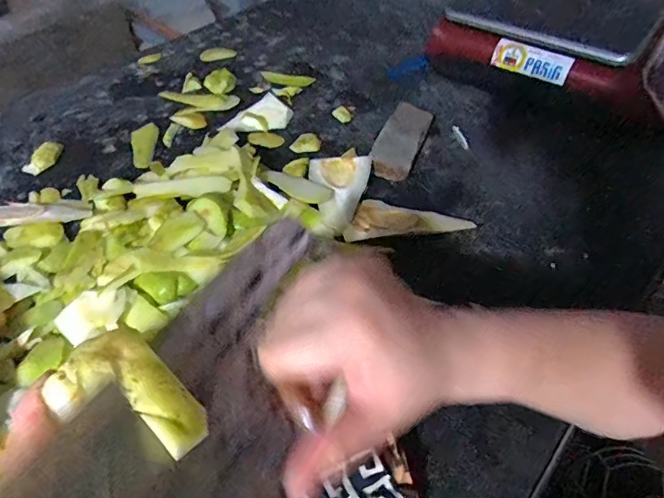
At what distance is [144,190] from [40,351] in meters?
0.187

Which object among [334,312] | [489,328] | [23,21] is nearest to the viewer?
[334,312]

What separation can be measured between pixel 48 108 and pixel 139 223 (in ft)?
0.947

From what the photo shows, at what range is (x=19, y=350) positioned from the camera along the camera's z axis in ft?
1.232

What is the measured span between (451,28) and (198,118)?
0.343 metres

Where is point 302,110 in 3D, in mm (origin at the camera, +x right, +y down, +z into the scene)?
(-39, -183, 617)

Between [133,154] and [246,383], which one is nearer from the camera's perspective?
[246,383]

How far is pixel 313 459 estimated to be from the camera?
0.190m

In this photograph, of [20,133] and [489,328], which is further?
[20,133]

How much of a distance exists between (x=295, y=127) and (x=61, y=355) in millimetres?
379

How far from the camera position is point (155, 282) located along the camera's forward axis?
1.284 ft

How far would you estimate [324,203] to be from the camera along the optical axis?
480 mm

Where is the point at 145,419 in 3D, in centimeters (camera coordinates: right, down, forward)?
(-6.7, 6.2, 16.9)

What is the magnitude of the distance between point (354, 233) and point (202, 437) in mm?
298

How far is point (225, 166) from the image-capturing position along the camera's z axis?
1.658 feet

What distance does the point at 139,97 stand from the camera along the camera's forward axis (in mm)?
623

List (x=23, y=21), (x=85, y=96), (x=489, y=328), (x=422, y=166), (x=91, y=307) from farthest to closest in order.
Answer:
1. (x=23, y=21)
2. (x=85, y=96)
3. (x=422, y=166)
4. (x=91, y=307)
5. (x=489, y=328)

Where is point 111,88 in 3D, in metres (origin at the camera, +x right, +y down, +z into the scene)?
(-0.299, -0.218, 0.633)

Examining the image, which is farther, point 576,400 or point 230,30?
point 230,30

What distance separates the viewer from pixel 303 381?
211 mm

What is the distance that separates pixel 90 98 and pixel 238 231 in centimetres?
34.5

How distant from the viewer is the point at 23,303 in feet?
1.329

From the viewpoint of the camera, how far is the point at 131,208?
0.475 m
